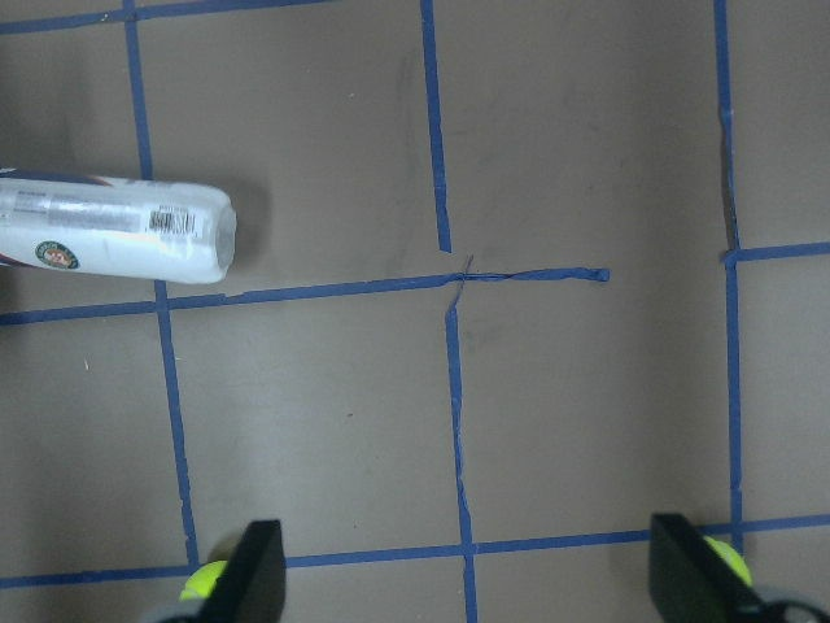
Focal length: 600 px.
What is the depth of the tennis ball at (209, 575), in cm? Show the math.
Actual size ≈ 4.6 cm
Edge pixels: (185, 600), (225, 561)
Size in pixels = √((225 - 185)² + (600 - 561)²) = 56 px
Distance from the camera = focal length × actual size / size in pixels = 600 × 4.6 / 56 = 49.3 cm
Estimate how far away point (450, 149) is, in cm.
49.9
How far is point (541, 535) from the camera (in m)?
0.533
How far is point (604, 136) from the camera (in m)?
0.497
